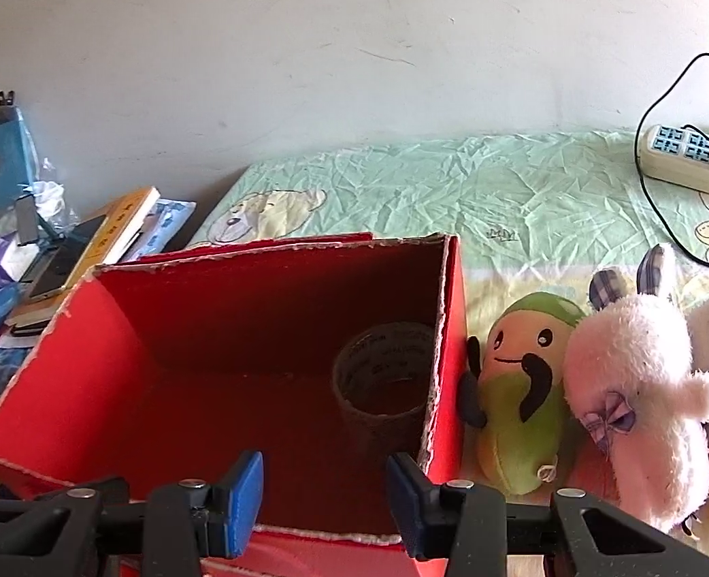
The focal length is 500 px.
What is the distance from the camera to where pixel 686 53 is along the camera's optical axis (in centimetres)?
50.5

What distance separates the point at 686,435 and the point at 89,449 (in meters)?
0.41

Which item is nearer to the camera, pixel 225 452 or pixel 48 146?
pixel 225 452

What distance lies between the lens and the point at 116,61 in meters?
0.69

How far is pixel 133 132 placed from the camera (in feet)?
2.56

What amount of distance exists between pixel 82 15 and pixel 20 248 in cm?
42.2

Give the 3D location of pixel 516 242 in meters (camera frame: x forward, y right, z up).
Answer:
(0.480, 0.158, 0.047)

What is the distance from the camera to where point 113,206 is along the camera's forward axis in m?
0.73

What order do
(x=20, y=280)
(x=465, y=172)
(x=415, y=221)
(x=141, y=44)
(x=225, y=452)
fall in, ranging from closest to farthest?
1. (x=225, y=452)
2. (x=415, y=221)
3. (x=465, y=172)
4. (x=141, y=44)
5. (x=20, y=280)

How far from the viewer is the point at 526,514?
85mm

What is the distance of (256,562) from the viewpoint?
21.0cm

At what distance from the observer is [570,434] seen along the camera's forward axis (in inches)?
10.90

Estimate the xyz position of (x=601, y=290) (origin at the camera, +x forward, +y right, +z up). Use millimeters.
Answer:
(300, 159, 1)

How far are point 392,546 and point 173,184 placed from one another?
799 millimetres

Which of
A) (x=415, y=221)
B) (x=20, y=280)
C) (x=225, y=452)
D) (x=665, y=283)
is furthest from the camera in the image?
(x=20, y=280)

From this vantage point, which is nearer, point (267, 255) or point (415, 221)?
point (267, 255)

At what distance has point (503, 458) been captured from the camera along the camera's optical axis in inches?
10.57

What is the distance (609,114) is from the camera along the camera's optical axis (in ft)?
1.96

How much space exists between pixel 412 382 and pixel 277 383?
0.371 ft

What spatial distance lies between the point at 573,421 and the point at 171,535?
26.7 centimetres

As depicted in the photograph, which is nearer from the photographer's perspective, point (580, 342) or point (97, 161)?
point (580, 342)

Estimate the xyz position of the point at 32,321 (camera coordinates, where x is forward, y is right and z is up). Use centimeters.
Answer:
(58.2, -43.1, -3.5)

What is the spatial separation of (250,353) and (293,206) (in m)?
0.27
